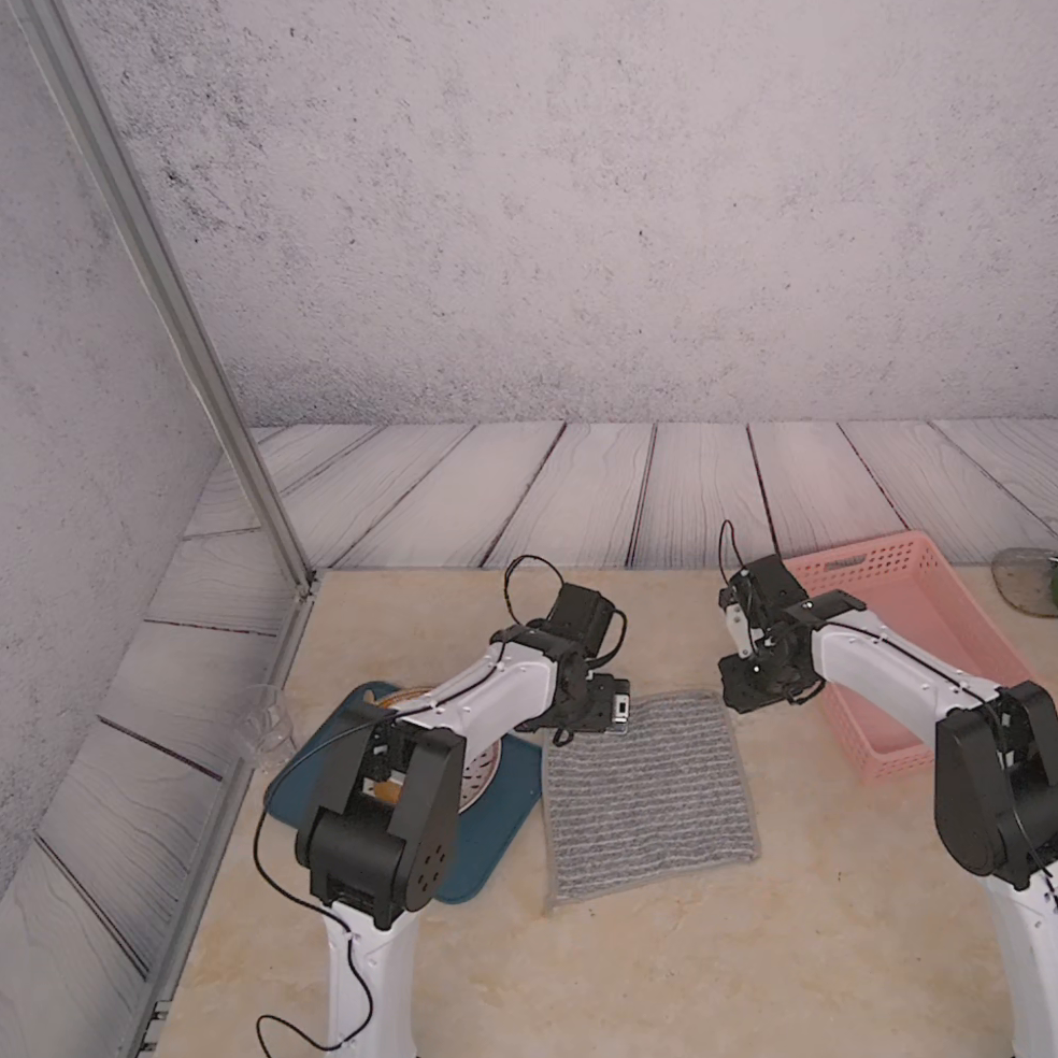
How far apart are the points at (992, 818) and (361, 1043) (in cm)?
49.5
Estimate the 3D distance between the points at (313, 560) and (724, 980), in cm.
86.9
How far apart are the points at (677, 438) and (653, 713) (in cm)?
37.1
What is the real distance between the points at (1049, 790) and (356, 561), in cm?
102.7
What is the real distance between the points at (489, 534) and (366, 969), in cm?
75.4
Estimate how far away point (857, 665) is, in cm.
70.5
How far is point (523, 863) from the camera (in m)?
0.940
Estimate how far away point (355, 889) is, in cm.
55.2
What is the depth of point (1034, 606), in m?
1.199
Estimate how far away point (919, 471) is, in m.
1.143
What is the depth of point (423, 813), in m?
0.538
